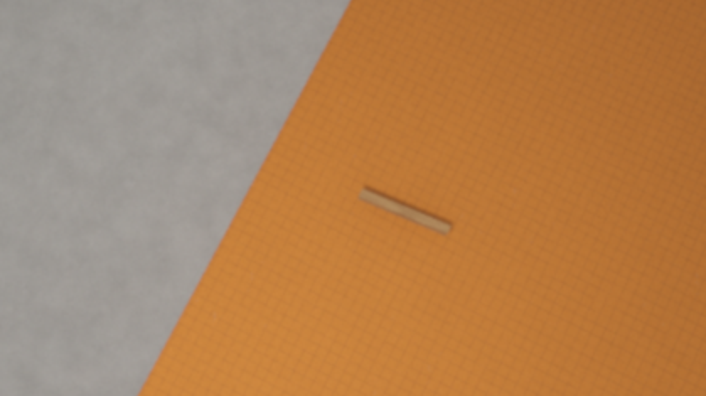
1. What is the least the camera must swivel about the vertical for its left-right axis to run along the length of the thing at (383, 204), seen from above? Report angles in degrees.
23
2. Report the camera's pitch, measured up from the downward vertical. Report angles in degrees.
12
